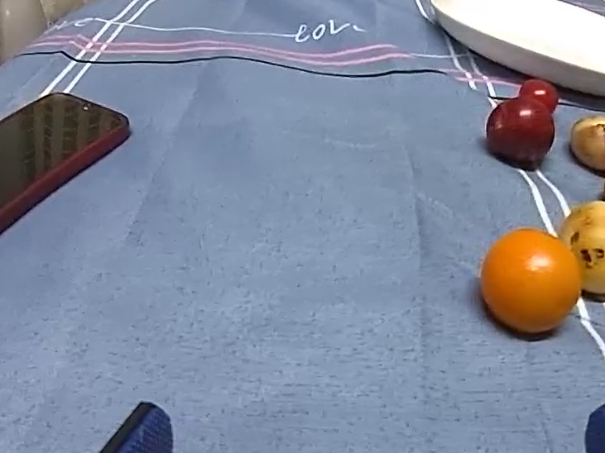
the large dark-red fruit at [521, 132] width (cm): 3.8
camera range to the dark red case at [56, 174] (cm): 21.7
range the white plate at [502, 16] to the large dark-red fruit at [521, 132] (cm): 29.8
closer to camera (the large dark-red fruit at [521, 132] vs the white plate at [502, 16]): large dark-red fruit
